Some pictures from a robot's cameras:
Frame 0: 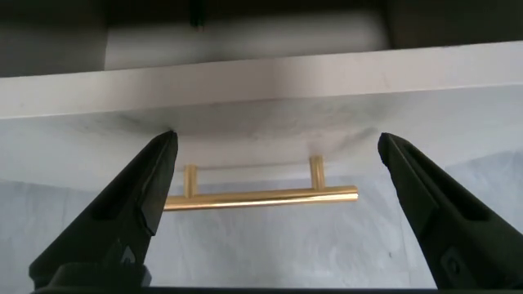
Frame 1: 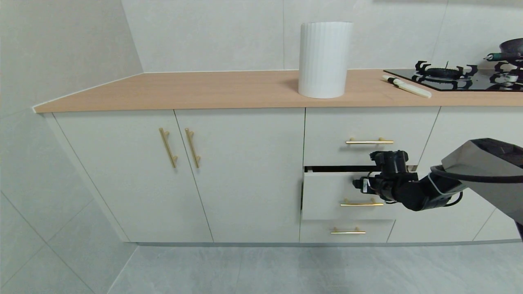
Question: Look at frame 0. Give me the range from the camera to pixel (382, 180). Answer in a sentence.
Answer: The camera depth at pixel (382, 180) is 65.5cm.

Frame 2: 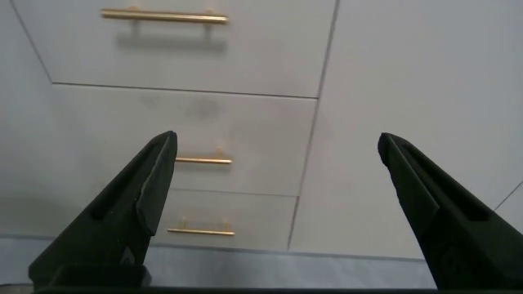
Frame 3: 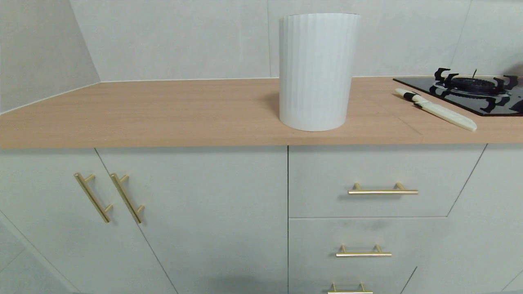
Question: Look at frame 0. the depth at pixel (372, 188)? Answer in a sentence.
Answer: Pixel (372, 188) appears at a camera distance of 65.3cm.

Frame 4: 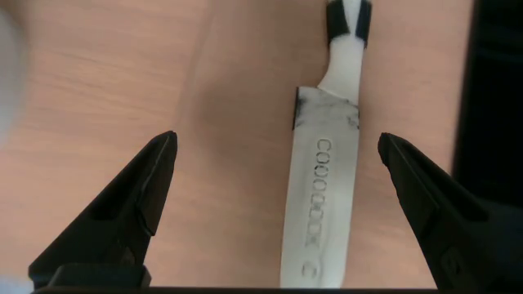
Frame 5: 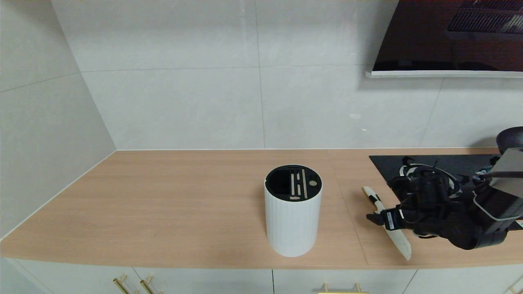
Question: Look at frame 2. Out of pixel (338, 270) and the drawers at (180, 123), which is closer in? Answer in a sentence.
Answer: Between pixel (338, 270) and the drawers at (180, 123), the one more in the foreground is the drawers at (180, 123).

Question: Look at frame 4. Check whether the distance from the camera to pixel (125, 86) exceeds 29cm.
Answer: No

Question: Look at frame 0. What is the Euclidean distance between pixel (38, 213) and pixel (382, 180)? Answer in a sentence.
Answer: Taking depth into account, pixel (38, 213) and pixel (382, 180) are 87.5cm apart.

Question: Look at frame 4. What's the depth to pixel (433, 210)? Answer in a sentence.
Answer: In camera coordinates, pixel (433, 210) has a depth of 8.9cm.

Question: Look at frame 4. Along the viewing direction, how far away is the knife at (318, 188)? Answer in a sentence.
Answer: From the lens, the knife at (318, 188) is about 18.3cm away.

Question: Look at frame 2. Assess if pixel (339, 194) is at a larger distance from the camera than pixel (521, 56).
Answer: Yes

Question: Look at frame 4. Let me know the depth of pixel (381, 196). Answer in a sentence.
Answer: From the lens, pixel (381, 196) is about 19.5cm away.

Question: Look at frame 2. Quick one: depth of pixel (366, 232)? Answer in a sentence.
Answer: Looking through the camera, pixel (366, 232) is about 64.6cm away.

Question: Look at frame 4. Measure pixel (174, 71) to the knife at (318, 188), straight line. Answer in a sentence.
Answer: The segment joining pixel (174, 71) and the knife at (318, 188) has a length of 14.5cm.

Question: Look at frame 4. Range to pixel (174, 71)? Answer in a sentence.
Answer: The camera depth at pixel (174, 71) is 21.6cm.

